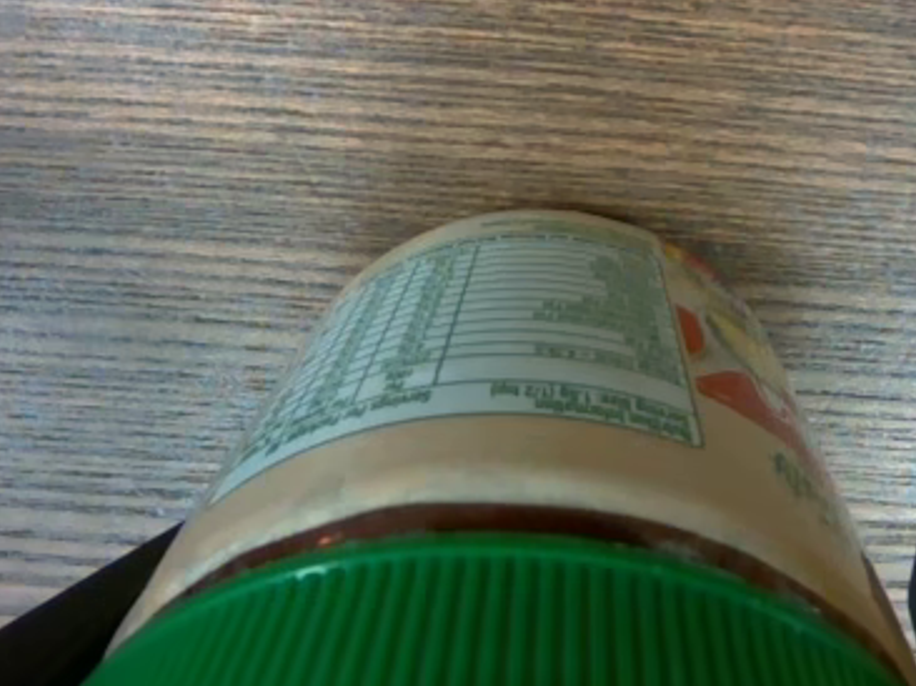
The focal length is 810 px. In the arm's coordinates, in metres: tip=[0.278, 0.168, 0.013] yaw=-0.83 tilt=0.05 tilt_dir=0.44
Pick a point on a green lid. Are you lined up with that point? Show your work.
Green lid: pixel (449, 619)
Spot straight below the gripper: (574, 428)
Error right in the picture ~ -0.009 m
Error up in the picture ~ 0.026 m (as if seen from straight overhead; perspective puts the point's pixel below the landing spot)
Picture right, in the arm's axes = (cos(yaw), sin(yaw)) = (cos(-0.83), sin(-0.83)) = (0.675, -0.738)
Picture up, in the arm's axes = (-sin(yaw), cos(yaw)) = (0.738, 0.675)
Move = error right * picture right + error up * picture up = -0.009 * (0.675, -0.738) + 0.026 * (0.738, 0.675) = (0.013, 0.024) m
Target = tip + move = (0.278, 0.168) + (0.013, 0.024) = (0.291, 0.192) m
Distance to move = sqrt(0.013**2 + 0.024**2) = 0.027 m
Lined up (within 0.02 m)? 0.027 >= 0.02, so no
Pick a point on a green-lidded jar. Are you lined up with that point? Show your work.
Green-lidded jar: pixel (521, 519)
Spot straight below the gripper: (574, 428)
Error right in the picture ~ -0.004 m
Error up in the picture ~ 0.028 m (as if seen from straight overhead; perspective puts the point's pixel below the landing spot)
Picture right, in the arm's axes = (cos(yaw), sin(yaw)) = (cos(-0.83), sin(-0.83)) = (0.675, -0.738)
Picture up, in the arm's axes = (-sin(yaw), cos(yaw)) = (0.738, 0.675)
Move = error right * picture right + error up * picture up = -0.004 * (0.675, -0.738) + 0.028 * (0.738, 0.675) = (0.018, 0.022) m
Target = tip + move = (0.278, 0.168) + (0.018, 0.022) = (0.296, 0.190) m
Distance to move = sqrt(0.018**2 + 0.022**2) = 0.028 m
Lined up (within 0.02 m)? 0.028 >= 0.02, so no
